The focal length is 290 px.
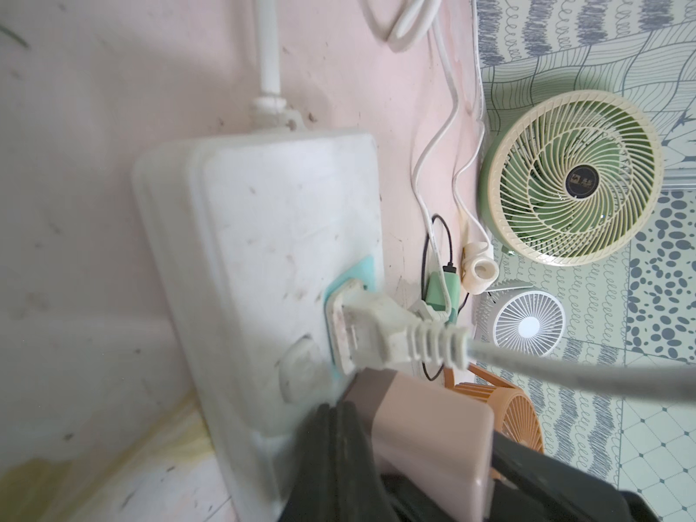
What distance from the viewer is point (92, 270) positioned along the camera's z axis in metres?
0.065

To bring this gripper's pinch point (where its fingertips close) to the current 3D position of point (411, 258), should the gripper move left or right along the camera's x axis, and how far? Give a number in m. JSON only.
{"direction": "right", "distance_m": 0.057}

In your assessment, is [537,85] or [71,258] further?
[537,85]

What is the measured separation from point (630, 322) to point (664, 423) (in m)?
0.177

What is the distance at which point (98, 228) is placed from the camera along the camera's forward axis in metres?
0.065

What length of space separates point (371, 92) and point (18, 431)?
18.1 cm

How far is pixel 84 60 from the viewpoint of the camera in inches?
2.33

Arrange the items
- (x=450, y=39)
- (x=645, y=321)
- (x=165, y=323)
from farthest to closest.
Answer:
(x=645, y=321), (x=450, y=39), (x=165, y=323)

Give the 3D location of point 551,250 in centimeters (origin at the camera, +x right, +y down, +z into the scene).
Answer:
(31.5, -1.6, 46.7)

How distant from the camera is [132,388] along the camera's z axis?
0.076 metres

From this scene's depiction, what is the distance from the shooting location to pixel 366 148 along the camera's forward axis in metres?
0.102

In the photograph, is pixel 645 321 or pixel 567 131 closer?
pixel 567 131

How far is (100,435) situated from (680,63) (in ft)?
2.186

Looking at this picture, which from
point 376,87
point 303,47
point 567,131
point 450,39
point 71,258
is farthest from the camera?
point 567,131

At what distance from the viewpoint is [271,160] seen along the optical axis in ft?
0.226

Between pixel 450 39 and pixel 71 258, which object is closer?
pixel 71 258

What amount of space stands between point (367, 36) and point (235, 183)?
13.9cm

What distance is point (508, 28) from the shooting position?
391 millimetres

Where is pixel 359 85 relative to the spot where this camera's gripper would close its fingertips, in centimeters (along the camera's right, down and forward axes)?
(0.9, -13.5, 5.6)

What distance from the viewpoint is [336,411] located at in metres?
0.089

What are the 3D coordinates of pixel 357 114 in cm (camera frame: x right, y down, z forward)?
(0.5, -7.3, 15.3)

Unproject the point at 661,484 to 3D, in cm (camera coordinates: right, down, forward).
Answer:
(58.4, 39.1, 57.8)

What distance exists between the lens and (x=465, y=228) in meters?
0.421

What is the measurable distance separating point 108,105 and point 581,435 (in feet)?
2.897

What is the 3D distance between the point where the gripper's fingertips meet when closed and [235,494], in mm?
47

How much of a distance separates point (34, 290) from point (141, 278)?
0.79 inches

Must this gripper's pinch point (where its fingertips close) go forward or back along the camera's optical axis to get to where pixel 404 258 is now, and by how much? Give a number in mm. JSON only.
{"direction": "forward", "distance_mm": 139}
